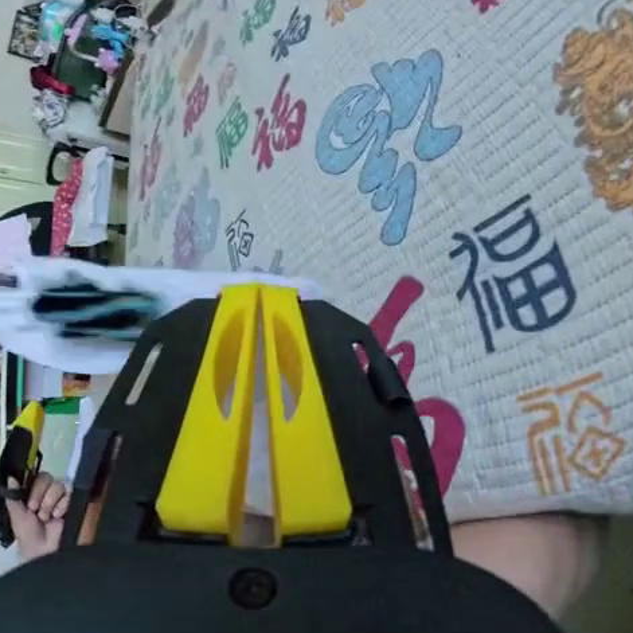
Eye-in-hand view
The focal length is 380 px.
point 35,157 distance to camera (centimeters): 207.5
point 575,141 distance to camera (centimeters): 18.6
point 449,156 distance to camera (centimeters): 25.4
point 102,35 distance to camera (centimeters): 131.8
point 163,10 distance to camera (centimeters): 99.6
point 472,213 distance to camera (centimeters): 24.2
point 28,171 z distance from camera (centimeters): 203.1
